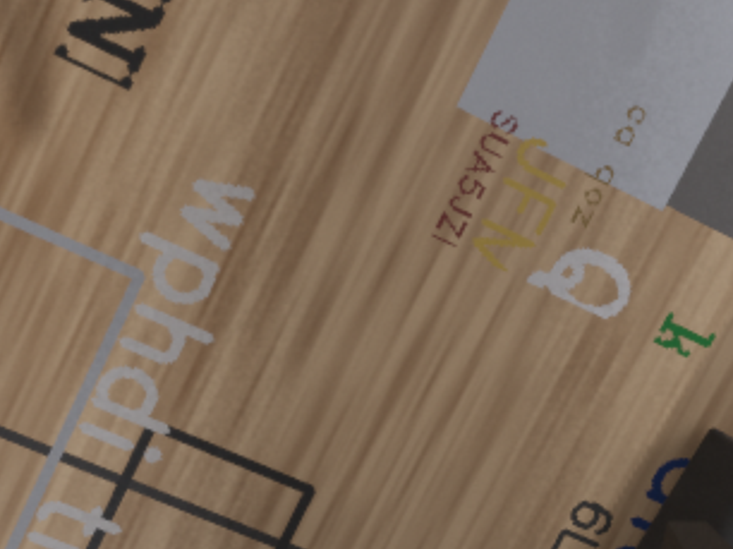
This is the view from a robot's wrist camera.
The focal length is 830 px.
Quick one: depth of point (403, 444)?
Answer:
~14.0 cm
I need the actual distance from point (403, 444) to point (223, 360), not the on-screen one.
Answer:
~3.3 cm
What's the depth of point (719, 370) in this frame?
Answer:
~14.6 cm
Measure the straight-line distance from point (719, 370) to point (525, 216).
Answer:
~4.4 cm
